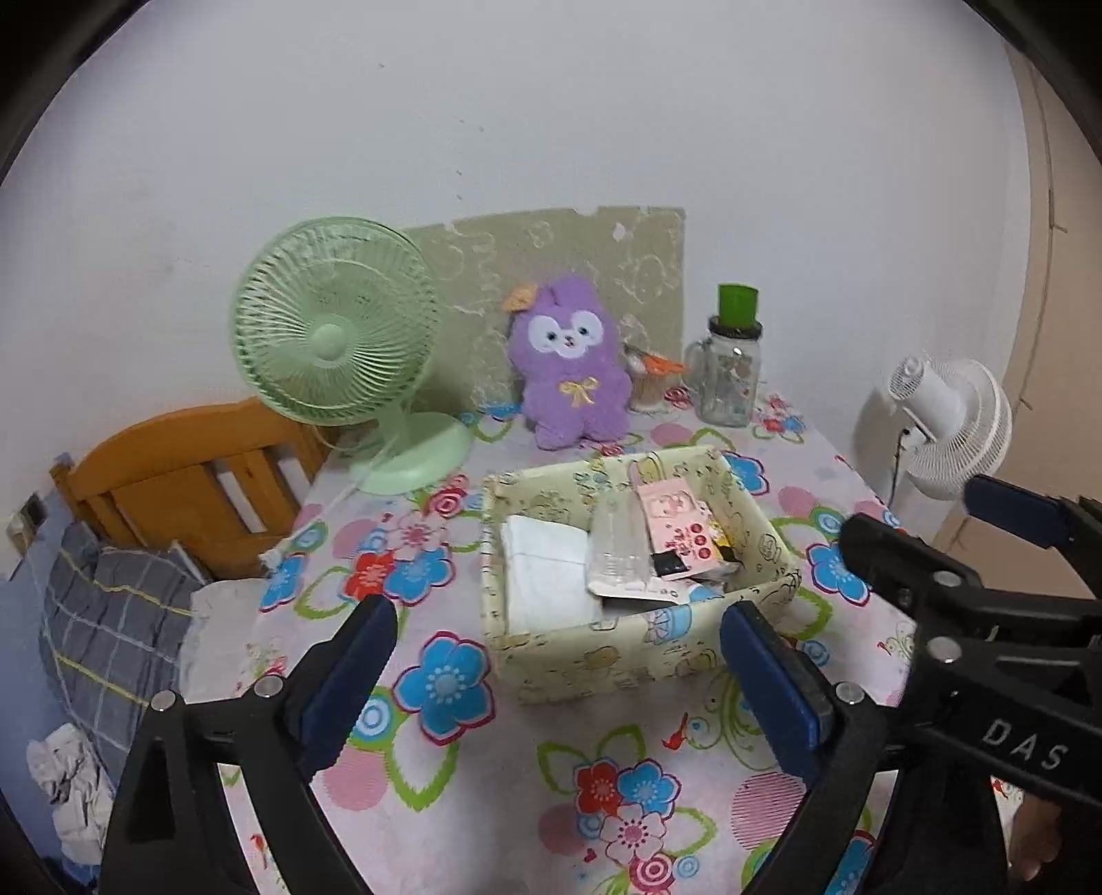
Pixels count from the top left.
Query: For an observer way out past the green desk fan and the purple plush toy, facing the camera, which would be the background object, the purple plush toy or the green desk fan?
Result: the green desk fan
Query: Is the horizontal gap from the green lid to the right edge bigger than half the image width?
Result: no
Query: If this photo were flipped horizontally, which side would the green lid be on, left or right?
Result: left
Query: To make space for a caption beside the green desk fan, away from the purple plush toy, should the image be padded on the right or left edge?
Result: left
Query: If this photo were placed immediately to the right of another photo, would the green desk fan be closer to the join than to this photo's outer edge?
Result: yes
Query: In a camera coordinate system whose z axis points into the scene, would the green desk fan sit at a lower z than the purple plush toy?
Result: yes
